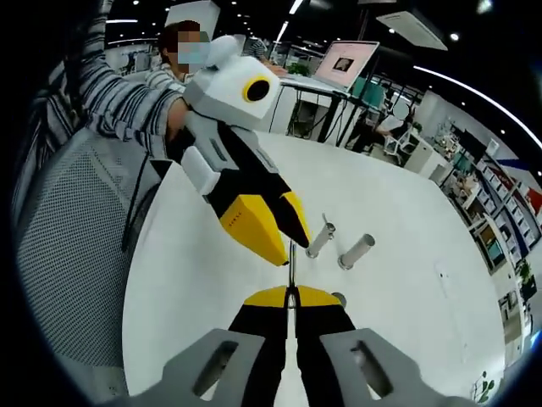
**Let me check the distance from pixel (391, 180) to pixel (276, 129).
A. 1.63 m
B. 2.83 m
C. 4.91 m**
A

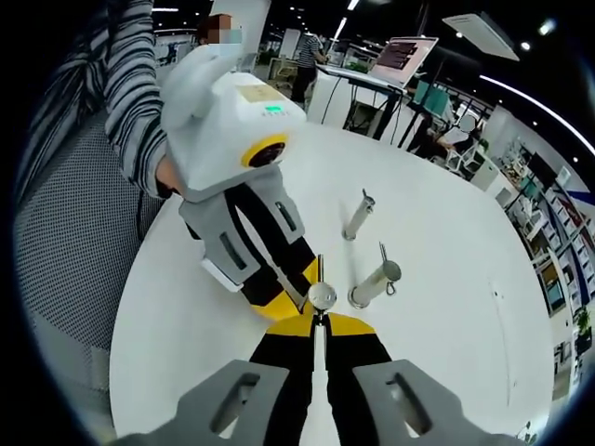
**Let me check the distance from pixel (234, 349) to pixel (144, 270).
A. 0.23 m
B. 0.44 m
C. 0.12 m**
C

